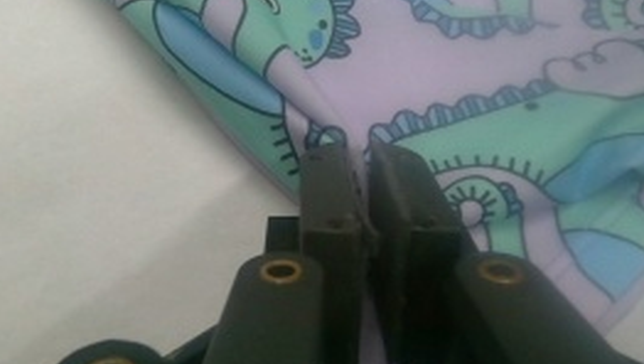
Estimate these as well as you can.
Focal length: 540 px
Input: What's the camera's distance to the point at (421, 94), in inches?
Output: 5.0 inches.
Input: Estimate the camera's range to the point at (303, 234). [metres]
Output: 0.078 metres.
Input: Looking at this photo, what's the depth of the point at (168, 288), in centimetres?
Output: 10.4 centimetres.
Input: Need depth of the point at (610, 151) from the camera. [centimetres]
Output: 12.5 centimetres.
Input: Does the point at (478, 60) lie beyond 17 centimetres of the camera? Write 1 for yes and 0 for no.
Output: 0
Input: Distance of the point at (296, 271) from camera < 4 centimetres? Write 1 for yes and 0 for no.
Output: 0
